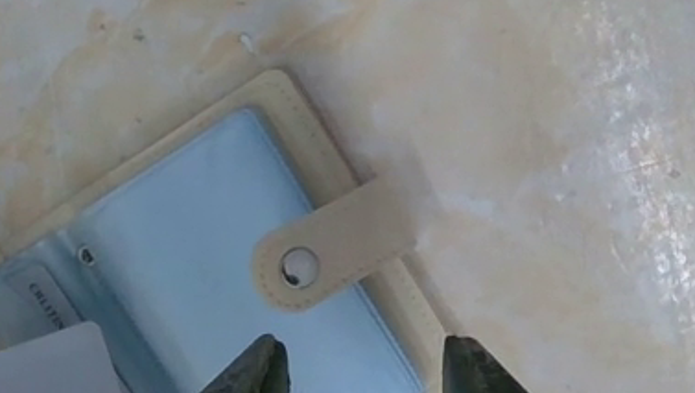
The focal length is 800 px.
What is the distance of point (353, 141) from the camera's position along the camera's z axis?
0.226 meters

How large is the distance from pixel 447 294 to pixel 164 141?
0.092 metres

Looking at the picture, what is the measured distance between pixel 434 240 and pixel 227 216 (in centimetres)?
5.8

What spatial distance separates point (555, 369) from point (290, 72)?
0.115 meters

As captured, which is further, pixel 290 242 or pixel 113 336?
pixel 113 336

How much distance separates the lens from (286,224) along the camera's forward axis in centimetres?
21.6

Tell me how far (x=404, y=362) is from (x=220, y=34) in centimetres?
10.6

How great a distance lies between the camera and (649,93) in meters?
0.215

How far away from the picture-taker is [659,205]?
219 mm

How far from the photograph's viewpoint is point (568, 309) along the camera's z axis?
0.226 metres

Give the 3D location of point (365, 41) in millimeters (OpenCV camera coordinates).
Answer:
(5, -42, 222)

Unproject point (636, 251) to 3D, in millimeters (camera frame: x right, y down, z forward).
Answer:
(82, 16, 222)

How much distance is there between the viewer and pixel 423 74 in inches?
8.71

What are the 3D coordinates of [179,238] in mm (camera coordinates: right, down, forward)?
(-47, 12, 229)

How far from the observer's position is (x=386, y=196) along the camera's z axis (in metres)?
0.226

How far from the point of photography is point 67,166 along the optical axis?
0.777 feet

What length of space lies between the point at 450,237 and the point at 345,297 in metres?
0.035

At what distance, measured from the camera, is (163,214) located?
0.227m

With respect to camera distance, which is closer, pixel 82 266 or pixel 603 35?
pixel 603 35
